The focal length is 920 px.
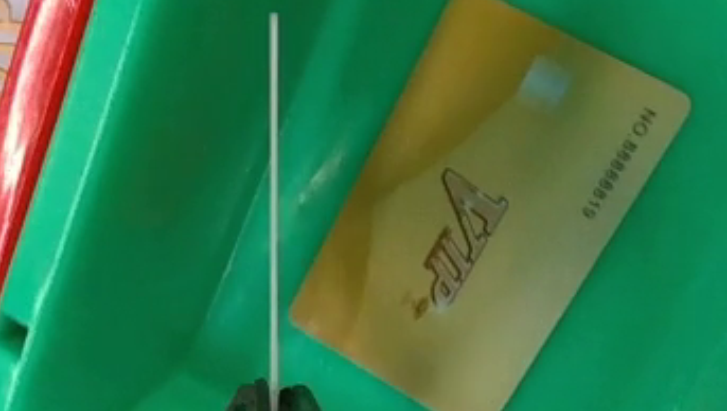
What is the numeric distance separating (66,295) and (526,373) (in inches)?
4.04

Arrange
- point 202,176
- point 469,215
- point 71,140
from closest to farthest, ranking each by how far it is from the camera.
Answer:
1. point 71,140
2. point 202,176
3. point 469,215

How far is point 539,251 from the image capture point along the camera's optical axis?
0.198m

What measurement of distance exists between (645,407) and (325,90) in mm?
96

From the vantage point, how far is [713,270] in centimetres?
18.8

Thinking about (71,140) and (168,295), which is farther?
(168,295)

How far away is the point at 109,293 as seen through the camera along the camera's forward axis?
16.4 cm

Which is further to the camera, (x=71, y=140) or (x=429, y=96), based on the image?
(x=429, y=96)

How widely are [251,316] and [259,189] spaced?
0.031 m

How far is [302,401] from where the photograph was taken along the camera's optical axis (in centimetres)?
13.2

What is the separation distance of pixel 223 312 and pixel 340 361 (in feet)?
0.100

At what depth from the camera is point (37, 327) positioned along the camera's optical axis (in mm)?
149

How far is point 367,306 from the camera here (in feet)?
0.688

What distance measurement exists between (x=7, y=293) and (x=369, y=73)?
94 mm

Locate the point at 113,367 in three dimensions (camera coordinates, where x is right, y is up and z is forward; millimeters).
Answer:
(-51, -33, 180)

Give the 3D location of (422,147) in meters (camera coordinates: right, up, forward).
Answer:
(0.012, 0.012, 0.204)

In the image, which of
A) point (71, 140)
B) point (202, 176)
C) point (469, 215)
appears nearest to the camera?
point (71, 140)

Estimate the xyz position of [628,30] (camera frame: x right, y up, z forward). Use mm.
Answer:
(52, 34, 192)

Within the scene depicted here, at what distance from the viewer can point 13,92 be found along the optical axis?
146mm

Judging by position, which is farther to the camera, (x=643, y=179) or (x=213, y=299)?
(x=213, y=299)

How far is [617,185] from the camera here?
0.635ft

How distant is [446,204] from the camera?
0.666 ft
